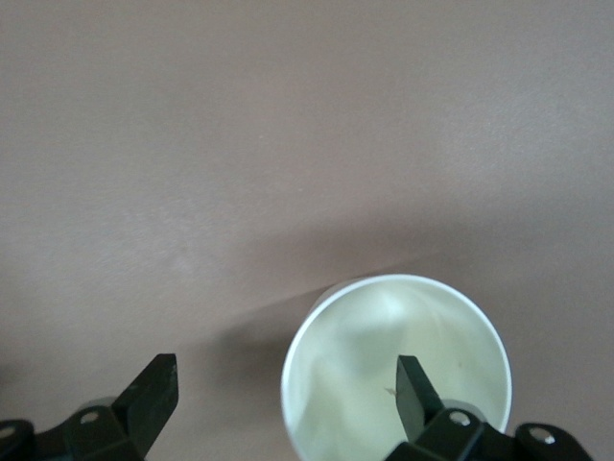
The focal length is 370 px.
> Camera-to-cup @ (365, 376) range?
20.0 centimeters.
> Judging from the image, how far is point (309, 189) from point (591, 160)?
16.1 centimeters.
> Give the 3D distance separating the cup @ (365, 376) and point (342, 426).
2.9 centimeters.
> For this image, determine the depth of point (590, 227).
20.8 centimeters.
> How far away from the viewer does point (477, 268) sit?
20.6 centimeters.
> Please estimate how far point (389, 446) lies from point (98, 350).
16.0 centimeters.
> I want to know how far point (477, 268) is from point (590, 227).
7.0 centimeters.
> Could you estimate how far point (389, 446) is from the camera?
18.1 centimeters.
